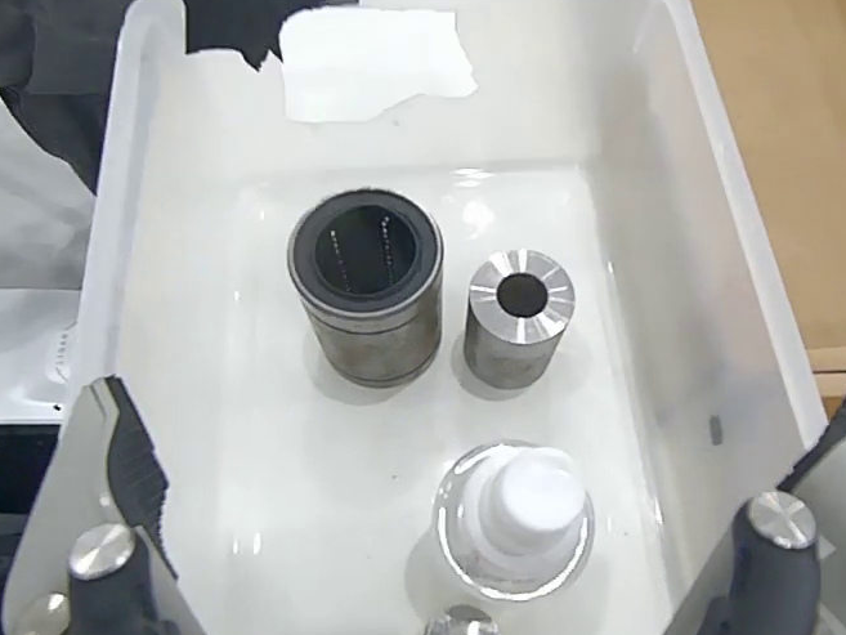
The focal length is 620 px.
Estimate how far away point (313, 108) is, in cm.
26.2
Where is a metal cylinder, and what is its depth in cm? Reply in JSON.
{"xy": [367, 256], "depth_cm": 23.7}
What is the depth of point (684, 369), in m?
0.23
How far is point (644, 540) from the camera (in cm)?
24.3
